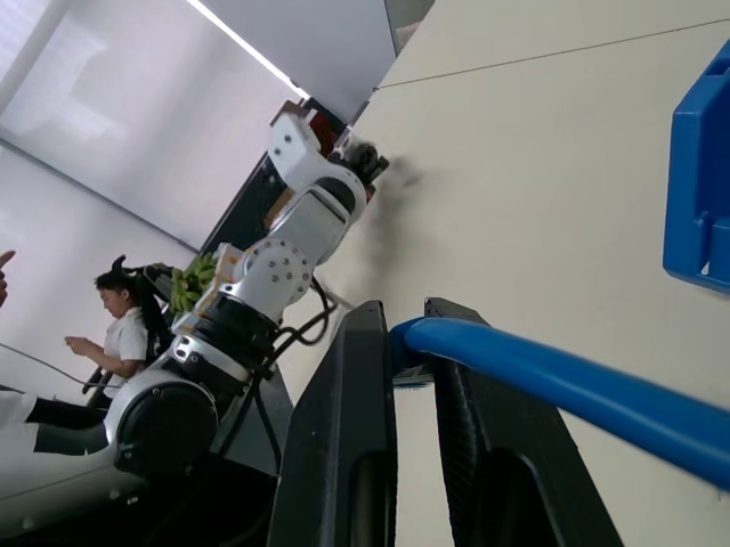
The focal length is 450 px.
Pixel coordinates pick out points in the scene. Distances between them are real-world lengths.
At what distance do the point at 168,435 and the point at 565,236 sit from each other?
0.283 metres

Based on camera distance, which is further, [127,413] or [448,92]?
[448,92]

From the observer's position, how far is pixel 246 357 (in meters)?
0.341

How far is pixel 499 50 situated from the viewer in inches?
17.51

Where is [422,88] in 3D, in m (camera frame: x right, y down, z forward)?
(0.078, -0.229, 0.554)

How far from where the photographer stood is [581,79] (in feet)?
1.075

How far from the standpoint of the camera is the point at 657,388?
47 mm

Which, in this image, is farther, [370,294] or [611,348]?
[370,294]

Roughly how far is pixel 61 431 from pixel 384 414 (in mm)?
326

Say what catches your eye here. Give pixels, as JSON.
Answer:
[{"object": "cable", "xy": [549, 375]}, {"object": "person", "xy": [120, 318]}]

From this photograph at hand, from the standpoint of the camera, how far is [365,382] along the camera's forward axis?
6.6cm

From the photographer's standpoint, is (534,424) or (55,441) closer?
(534,424)

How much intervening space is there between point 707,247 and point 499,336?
0.170 m

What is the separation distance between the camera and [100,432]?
0.295m

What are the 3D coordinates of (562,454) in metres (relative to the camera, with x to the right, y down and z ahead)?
(0.026, 0.023, 0.058)

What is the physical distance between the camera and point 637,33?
305mm

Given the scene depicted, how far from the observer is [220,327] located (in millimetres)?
339

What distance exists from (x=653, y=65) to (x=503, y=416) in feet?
1.031
